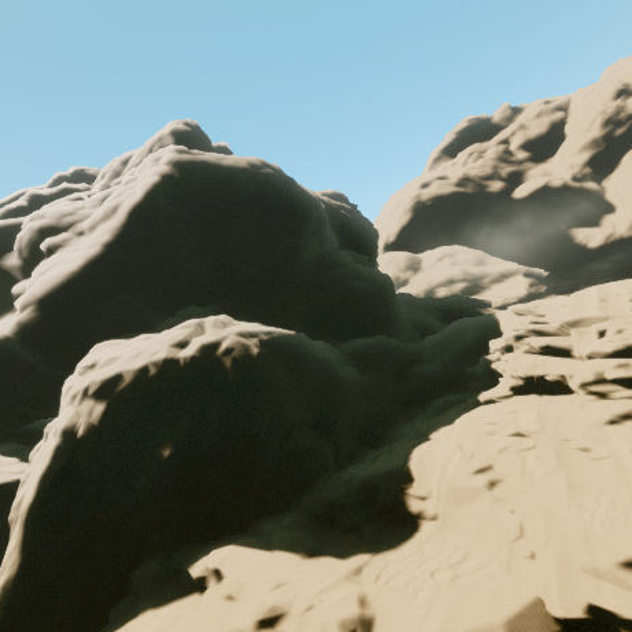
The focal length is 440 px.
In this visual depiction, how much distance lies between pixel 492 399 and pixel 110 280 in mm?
20609

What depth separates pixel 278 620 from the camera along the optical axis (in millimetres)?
8048

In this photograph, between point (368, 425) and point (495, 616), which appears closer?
point (495, 616)

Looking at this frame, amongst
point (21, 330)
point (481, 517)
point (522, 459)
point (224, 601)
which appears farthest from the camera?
point (21, 330)

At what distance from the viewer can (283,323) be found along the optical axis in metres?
26.3

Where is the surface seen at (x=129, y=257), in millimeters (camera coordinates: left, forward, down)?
(10846, 26422, -3297)

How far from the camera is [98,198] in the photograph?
3379 cm

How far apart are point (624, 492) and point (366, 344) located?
50.9 ft

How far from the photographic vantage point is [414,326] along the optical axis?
33.8 meters

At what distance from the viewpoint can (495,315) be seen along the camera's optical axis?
68.4 ft

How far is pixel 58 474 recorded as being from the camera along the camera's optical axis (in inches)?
513

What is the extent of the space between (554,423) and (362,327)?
1573cm

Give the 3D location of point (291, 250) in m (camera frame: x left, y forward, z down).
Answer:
(1.65, 31.68, -4.49)

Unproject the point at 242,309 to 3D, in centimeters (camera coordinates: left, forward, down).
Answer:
(428, 2610, -26)

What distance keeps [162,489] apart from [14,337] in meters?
14.1

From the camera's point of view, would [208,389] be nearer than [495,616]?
No

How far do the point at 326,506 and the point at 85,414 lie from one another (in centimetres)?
835

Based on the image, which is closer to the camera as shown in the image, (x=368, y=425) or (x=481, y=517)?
(x=481, y=517)

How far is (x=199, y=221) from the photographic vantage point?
29326 mm

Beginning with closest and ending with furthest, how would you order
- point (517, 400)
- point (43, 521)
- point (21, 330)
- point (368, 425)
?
point (43, 521), point (517, 400), point (368, 425), point (21, 330)

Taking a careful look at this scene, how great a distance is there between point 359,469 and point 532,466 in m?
5.08

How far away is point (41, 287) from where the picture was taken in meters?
22.7

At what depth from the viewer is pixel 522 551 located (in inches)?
330
